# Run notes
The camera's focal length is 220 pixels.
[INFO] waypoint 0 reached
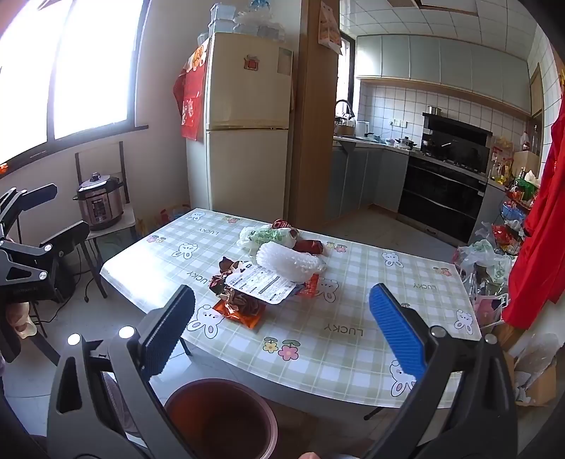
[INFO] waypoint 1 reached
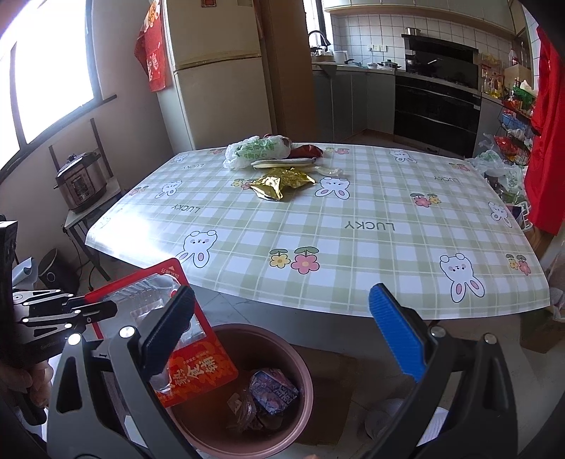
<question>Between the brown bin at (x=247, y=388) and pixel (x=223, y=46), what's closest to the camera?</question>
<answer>The brown bin at (x=247, y=388).</answer>
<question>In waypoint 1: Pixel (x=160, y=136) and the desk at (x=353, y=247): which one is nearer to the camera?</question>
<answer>The desk at (x=353, y=247).</answer>
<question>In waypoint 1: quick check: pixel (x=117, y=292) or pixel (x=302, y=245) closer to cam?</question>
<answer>Pixel (x=117, y=292).</answer>
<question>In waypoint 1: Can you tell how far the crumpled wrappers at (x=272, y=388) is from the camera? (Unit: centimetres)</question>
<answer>37.5 cm.</answer>
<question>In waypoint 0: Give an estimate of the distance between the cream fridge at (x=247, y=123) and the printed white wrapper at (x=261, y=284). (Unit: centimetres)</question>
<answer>81.8 cm.</answer>
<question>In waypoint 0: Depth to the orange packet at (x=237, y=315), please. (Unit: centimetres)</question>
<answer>45.6 cm.</answer>
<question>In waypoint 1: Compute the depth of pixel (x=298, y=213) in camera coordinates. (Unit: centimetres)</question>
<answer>41.8 cm.</answer>
